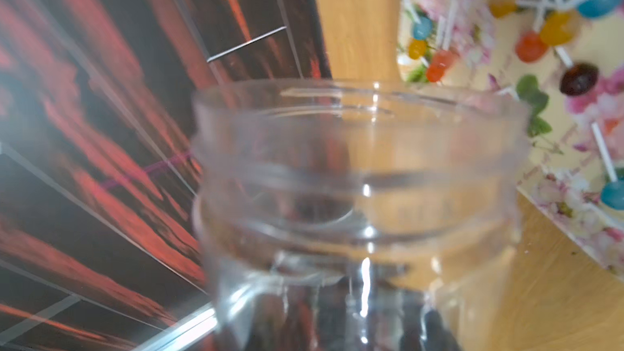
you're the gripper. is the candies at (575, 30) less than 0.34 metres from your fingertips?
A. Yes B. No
A.
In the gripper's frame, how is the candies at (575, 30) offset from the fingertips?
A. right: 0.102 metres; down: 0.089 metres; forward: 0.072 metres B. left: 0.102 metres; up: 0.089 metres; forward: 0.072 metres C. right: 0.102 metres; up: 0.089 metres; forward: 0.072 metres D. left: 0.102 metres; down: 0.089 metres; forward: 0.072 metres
C.
